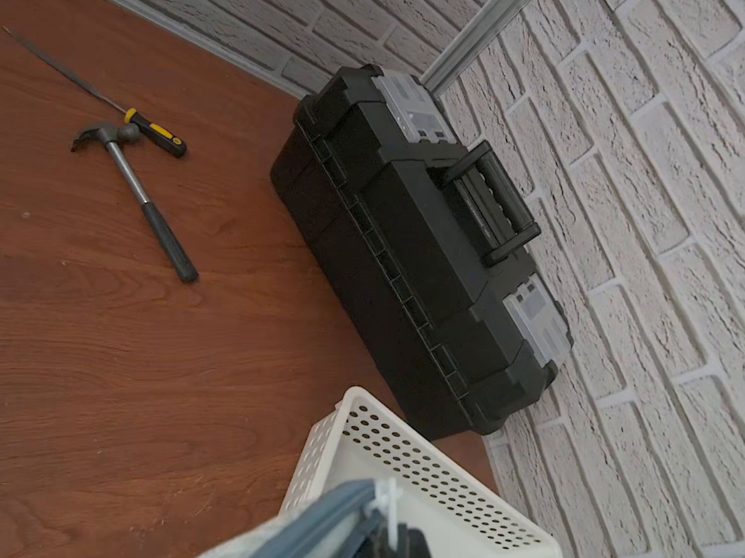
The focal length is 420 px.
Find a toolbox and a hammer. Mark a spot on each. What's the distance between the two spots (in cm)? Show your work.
Toolbox: at (403, 240), depth ≈ 46.9 cm
Hammer: at (146, 203), depth ≈ 40.4 cm
Gap in the image plane ≈ 24.7 cm
Depth gap = 46.9 - 40.4 = 6.5 cm
Total distance = √(gap in the image plane² + depth gap²) = √(24.7² + 6.5²) = 25.5 cm
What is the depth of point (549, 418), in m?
0.619
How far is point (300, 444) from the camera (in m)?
0.418
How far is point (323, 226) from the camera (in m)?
0.519
